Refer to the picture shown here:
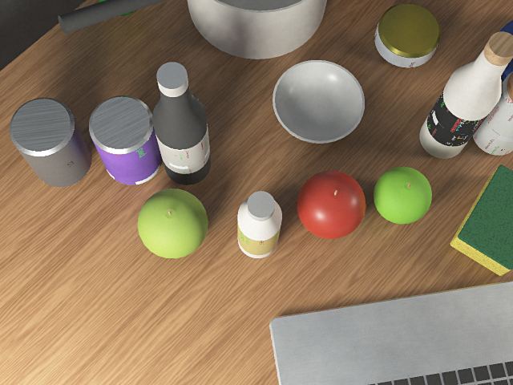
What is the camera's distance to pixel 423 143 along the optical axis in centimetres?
92.6

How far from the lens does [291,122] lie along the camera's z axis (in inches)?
36.62

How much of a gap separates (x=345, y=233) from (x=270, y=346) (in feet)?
0.525

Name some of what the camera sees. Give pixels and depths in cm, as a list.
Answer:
- can (126, 139): 80.6 cm

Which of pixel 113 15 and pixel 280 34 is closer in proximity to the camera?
pixel 113 15

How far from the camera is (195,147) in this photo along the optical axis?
0.803 meters

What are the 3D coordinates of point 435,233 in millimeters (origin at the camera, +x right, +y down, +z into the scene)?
(225, 52, 892)

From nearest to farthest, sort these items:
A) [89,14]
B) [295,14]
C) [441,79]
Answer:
[89,14] → [295,14] → [441,79]

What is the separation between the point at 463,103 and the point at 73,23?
45.4cm

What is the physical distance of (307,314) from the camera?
0.843m

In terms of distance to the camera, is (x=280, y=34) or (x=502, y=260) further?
(x=280, y=34)

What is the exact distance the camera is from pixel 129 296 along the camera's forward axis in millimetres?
857

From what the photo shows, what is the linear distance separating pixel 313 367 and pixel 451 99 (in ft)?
1.133

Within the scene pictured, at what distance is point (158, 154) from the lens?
34.53 inches

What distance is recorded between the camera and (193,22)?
3.228ft

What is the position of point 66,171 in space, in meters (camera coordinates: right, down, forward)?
(-0.229, -0.026, 0.856)

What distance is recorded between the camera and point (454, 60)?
976 mm

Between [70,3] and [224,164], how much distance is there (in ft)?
1.965
